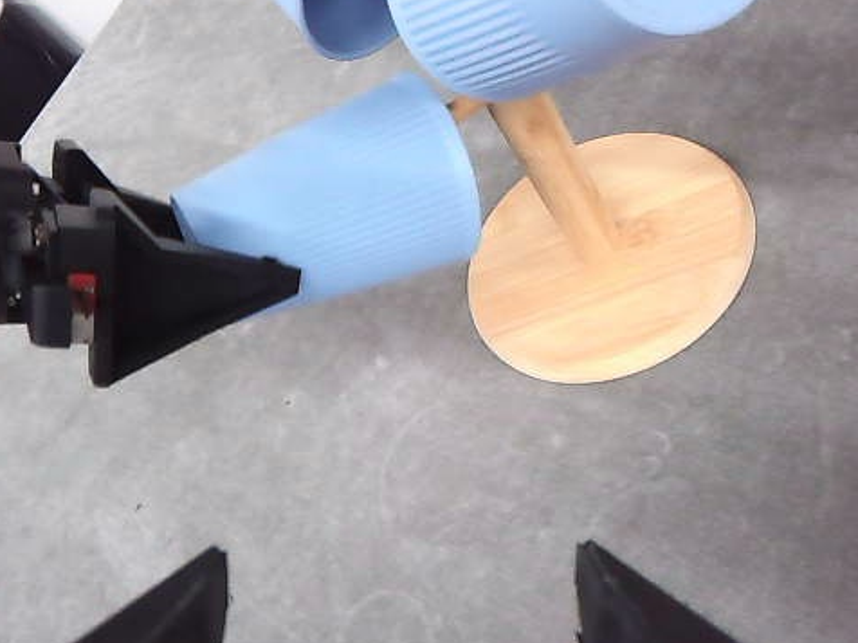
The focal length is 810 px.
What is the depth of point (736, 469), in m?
0.352
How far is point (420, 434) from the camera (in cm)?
44.3
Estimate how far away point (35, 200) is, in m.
0.290
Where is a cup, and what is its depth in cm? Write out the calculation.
Position in the image: (503, 24)
Endpoints: (397, 24), (720, 24)
Apparent span = 720 - 397 = 323 px
Real span ≈ 9.7 cm
Distance = focal length * real span / apparent span = 810 * 9.7 / 323 = 24.3 cm
